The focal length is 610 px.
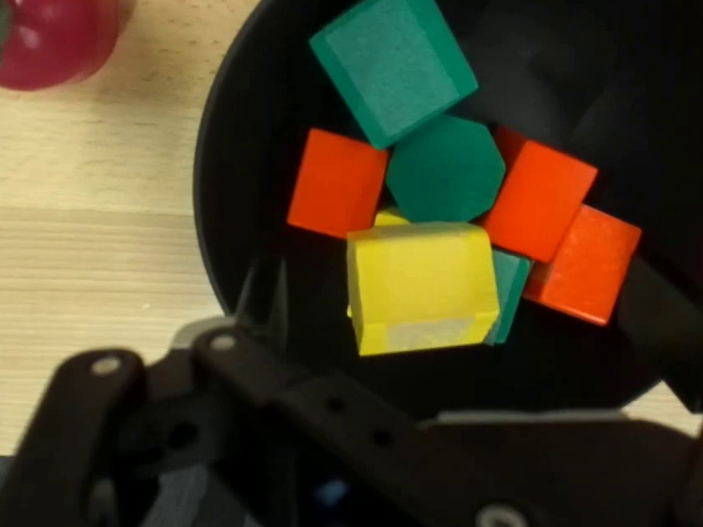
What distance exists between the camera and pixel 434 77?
0.595 feet

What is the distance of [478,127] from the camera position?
0.195m

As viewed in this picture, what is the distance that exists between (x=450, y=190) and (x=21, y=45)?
0.443ft

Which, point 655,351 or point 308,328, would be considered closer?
point 655,351

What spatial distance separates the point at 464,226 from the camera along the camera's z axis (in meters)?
0.193

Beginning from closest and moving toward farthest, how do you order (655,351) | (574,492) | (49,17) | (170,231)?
1. (574,492)
2. (655,351)
3. (49,17)
4. (170,231)

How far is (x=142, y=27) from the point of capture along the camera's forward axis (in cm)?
22.1

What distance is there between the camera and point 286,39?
0.174 m

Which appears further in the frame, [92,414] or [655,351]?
[655,351]

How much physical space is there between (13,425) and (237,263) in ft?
0.552

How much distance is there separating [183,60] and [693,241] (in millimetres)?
191

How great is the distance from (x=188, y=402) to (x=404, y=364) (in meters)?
0.120

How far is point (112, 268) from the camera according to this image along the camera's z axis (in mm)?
256

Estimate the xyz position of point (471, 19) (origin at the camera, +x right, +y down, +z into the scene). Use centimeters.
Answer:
(4.3, -8.8, 21.8)

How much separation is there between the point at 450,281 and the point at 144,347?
153mm

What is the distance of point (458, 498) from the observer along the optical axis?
0.069 metres

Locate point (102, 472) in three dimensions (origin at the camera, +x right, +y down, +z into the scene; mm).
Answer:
(-33, 28, 82)

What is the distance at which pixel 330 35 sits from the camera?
0.581ft

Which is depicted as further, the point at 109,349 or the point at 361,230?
the point at 361,230

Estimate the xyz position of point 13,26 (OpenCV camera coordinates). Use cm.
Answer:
(-9.3, -6.6, 16.9)

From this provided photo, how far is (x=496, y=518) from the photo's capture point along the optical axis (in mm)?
67

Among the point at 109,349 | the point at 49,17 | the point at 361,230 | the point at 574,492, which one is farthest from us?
the point at 361,230

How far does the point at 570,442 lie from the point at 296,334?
0.445ft
